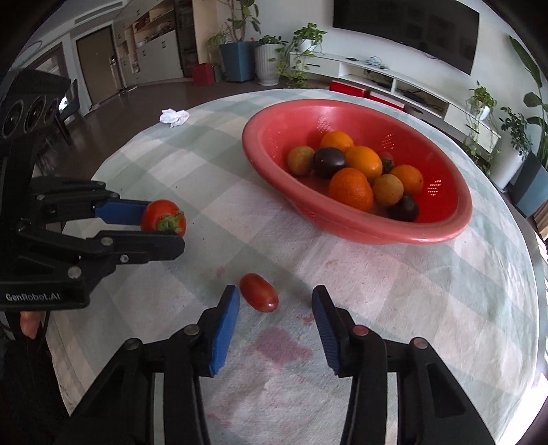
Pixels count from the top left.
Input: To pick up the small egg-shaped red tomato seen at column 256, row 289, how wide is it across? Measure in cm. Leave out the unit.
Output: 1.7
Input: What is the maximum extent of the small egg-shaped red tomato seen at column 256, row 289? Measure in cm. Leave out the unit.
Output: 2.9
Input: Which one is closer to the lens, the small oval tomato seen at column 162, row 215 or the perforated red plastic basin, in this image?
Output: small oval tomato
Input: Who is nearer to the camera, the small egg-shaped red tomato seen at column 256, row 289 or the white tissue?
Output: small egg-shaped red tomato
